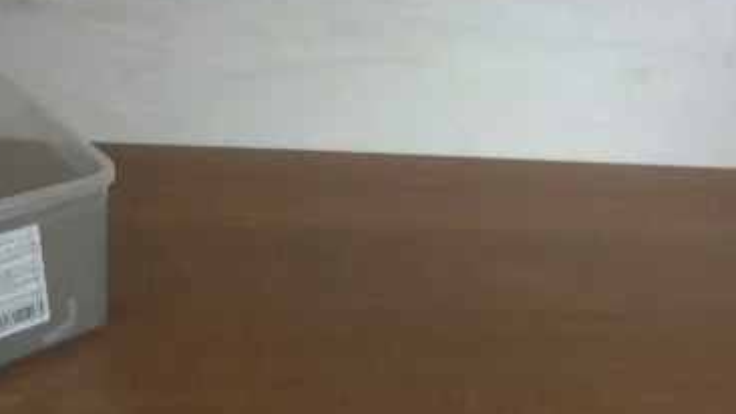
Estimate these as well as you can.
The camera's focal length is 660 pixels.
Relative to pixel (467, 324), pixel (427, 59) is further back by 7.9 inches.
Along the camera's viewing axis, pixel (511, 125) is 25.9 inches out.
Judging by eye, pixel (477, 268) is 18.6 inches from the camera.
